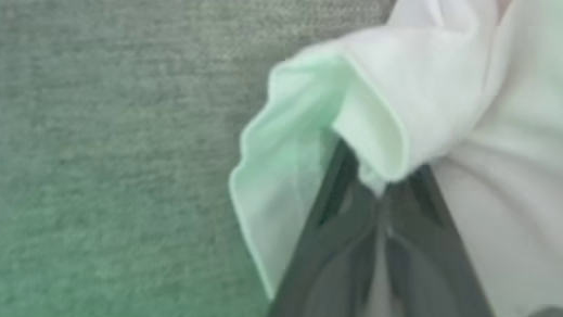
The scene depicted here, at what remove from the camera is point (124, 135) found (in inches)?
3.58

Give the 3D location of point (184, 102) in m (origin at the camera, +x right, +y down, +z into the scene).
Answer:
(-0.015, -0.009, 0.090)

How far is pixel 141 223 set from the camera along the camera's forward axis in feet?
0.301

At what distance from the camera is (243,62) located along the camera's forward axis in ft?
0.295

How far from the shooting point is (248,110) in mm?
90

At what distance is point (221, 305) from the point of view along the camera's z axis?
0.092 meters

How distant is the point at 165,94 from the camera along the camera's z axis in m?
0.091

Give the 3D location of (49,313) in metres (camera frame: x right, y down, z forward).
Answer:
(-0.034, 0.023, 0.093)

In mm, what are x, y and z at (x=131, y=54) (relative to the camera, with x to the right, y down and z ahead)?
(-24, -17, 90)

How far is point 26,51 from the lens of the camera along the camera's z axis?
0.091 m

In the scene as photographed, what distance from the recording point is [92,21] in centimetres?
9.0

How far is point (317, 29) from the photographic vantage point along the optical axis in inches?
3.51
